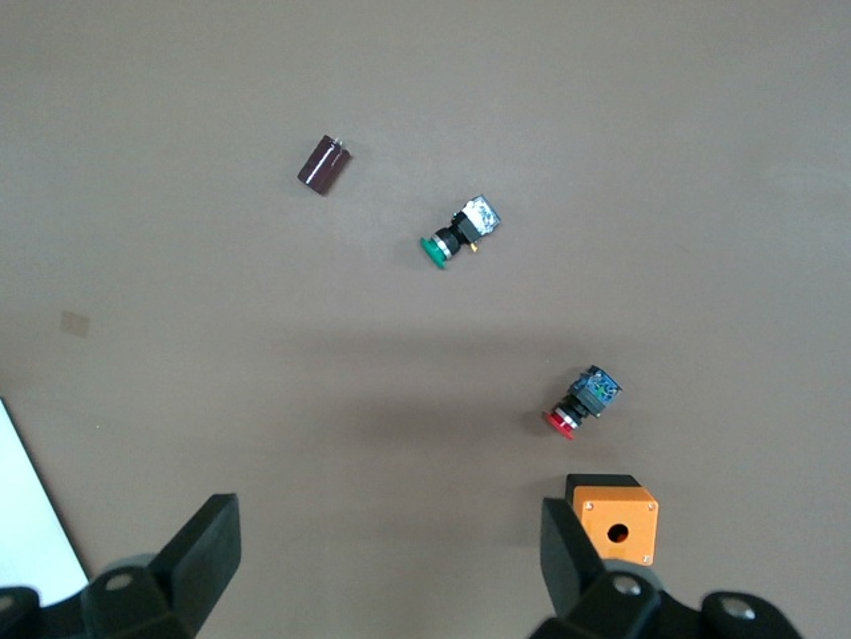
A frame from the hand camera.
If the photo were a map with north at the top, would the red-capped button seen at column 581, row 401 be north of the green-capped button seen at column 460, row 234? Answer in JSON.
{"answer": "no"}
If this photo were mirrored left to right, would the red-capped button seen at column 581, row 401 end up on the left half? Answer in JSON.
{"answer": "yes"}
Which way, rightward or leftward in the camera's view, must the dark cylinder seen at column 323, row 165 be slid to knock into the green-capped button seen at column 460, row 234? Answer in JSON.
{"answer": "rightward"}
Someone told to hand over the right one of the red-capped button seen at column 581, row 401 and the dark cylinder seen at column 323, row 165, as seen in this photo, gives the red-capped button seen at column 581, row 401. Was that wrong? Answer in JSON.
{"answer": "no"}
